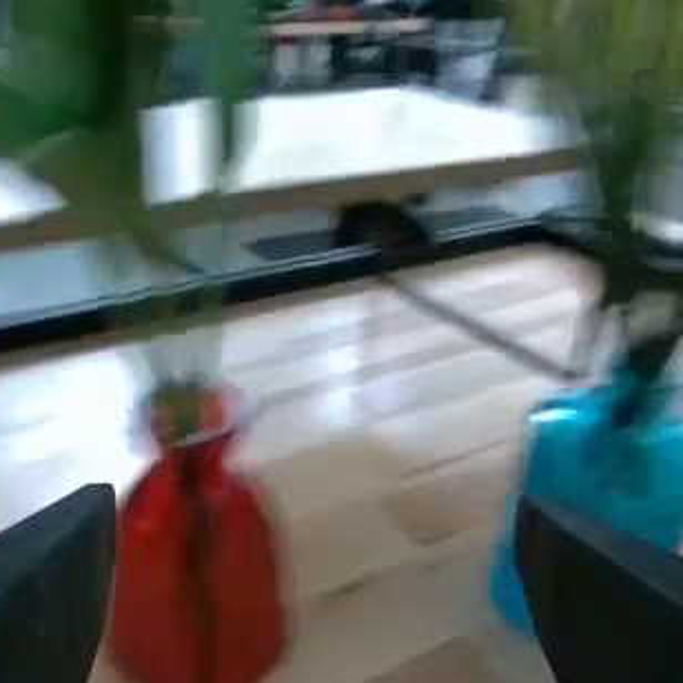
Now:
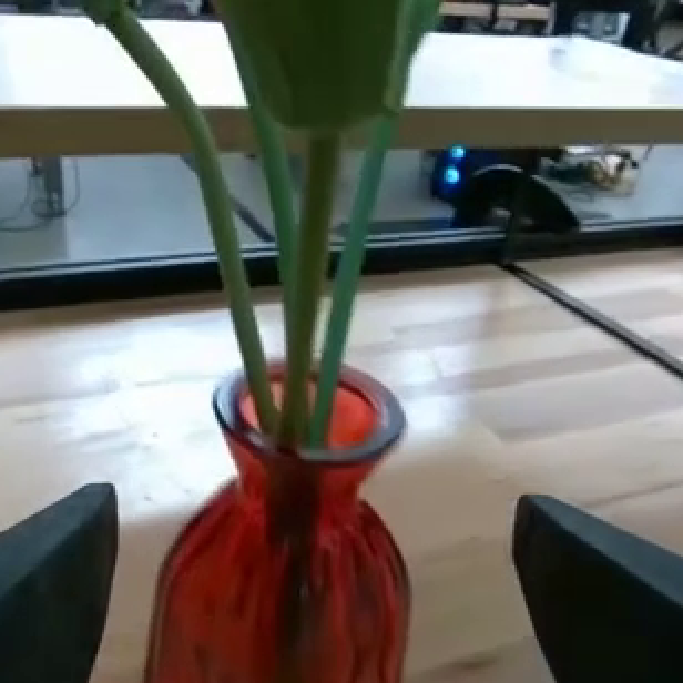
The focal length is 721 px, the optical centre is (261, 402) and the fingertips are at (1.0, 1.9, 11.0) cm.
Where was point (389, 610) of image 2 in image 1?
[263, 547]
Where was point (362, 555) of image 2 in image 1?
[236, 507]
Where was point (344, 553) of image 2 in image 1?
[224, 507]
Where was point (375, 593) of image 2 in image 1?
[248, 534]
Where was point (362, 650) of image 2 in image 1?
[250, 572]
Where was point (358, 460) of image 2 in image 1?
[219, 438]
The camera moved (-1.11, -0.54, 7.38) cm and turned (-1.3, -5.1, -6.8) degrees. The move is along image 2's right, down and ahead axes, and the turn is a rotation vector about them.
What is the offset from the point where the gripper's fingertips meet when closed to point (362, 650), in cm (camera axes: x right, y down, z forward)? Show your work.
Same point in image 1: (250, 572)
Lens distortion: small
Without the rotation = (250, 572) rotated by (1.3, 5.1, 6.8) degrees = (295, 556)
Parallax in y = 556 - 650 = -94 px
Pixels from centre = 556 - 402 = 154 px
Depth = (focal length * move down - pixels from centre * move ahead) / parallax = (721 * (-0.54) - 154 * 7.38) / (-94) = (-389.34 - 1136.52) / (-94) = -1525.86 / (-94) = 16.2 cm
Right of the camera = (x - centre x) * depth / focal length = (362 - 261) * 16.2 / 721 = 2.3 cm
Down from the camera = (y - centre y) * depth / focal length = (650 - 402) * 16.2 / 721 = 5.6 cm
Offset = (right, down, depth) - fingertips = (2.3, 5.6, 16.2) - (1.0, 1.9, 11.0) = (1.3, 3.7, 5.2) cm
Would closing now pinch that exact spot? no
